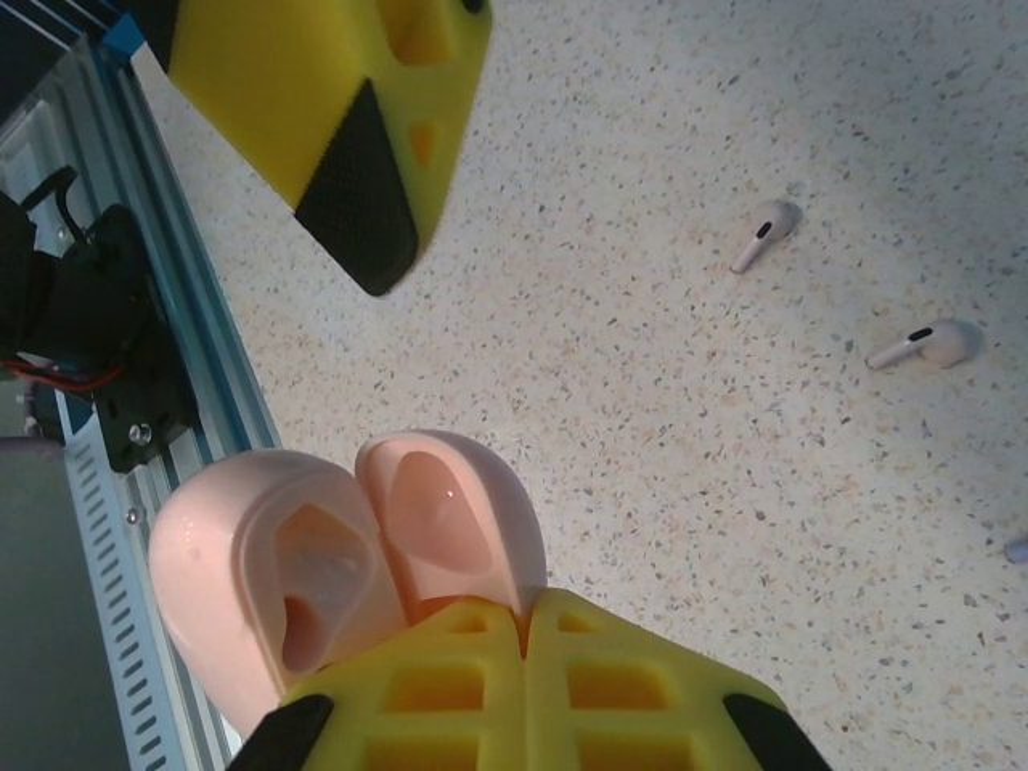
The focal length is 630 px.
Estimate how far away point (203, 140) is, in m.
0.445
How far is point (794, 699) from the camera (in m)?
0.225
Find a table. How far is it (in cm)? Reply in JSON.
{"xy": [675, 466], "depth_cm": 26.1}
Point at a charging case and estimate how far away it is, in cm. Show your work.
Position in the image: (322, 562)
Edges: (166, 627), (514, 477)
Apparent span = √((514 - 166)² + (627 - 477)²) = 379 px
Physical span ≈ 5.0 cm
Depth = focal length × physical span / apparent span = 630 × 5.0 / 379 = 8.3 cm
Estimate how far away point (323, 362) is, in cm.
35.2
